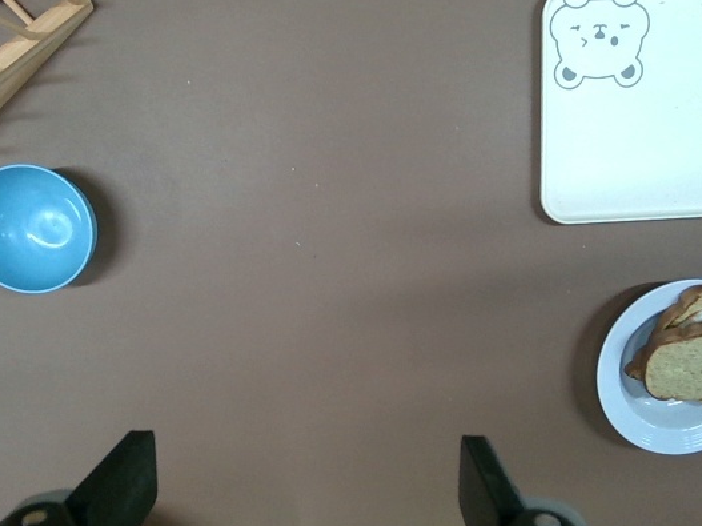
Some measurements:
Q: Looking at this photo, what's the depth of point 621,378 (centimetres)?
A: 63.0
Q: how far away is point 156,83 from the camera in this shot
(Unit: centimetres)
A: 57.0
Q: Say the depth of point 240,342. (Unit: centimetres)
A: 61.6
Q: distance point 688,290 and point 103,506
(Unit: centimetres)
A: 66.7
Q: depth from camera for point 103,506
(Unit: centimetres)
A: 11.7
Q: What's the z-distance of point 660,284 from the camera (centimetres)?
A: 64.1
